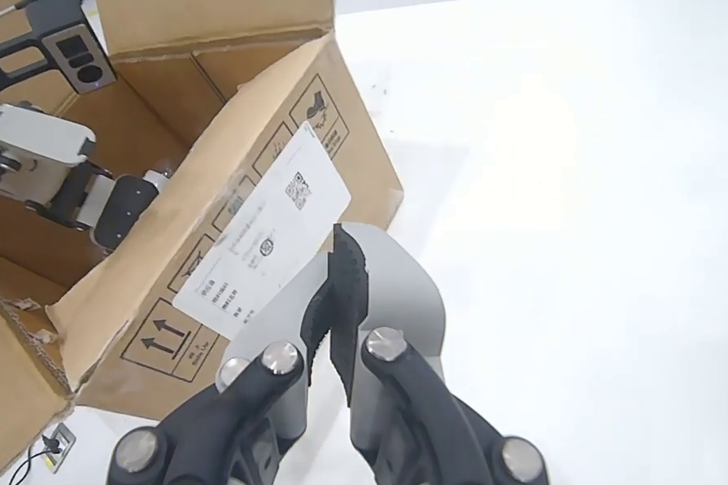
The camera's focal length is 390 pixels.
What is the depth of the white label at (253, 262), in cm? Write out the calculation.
Real size: about 12.7 cm
Edge pixels: (207, 326), (329, 159)
Apparent size = sqrt((329 - 207)^2 + (326 - 159)^2) = 207 px
Distance = focal length * real size / apparent size = 390 * 12.7 / 207 = 23.9 cm
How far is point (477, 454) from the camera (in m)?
0.066
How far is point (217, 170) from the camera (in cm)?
21.5
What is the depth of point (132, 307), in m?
0.184
